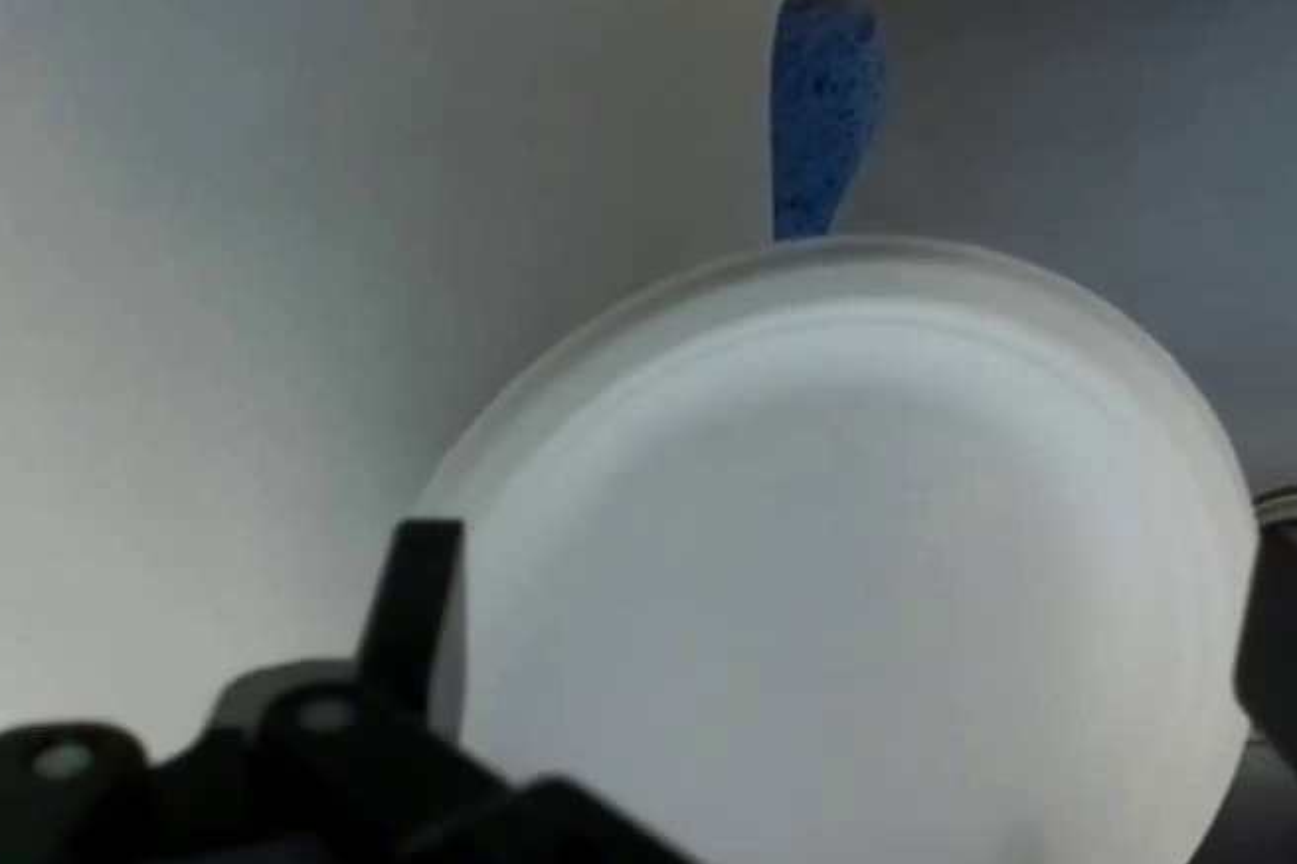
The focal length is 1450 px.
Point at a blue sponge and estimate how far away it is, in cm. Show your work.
Pixel: (831, 99)
Edge pixels: (769, 110), (878, 117)
Apparent size = sqrt((878 - 769)**2 + (117 - 110)**2) = 109 px
Real size ~ 2.6 cm
Depth = focal length * real size / apparent size = 1450 * 2.6 / 109 = 34.6 cm
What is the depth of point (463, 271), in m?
0.331
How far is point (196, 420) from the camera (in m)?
0.331
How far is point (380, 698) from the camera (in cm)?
12.0
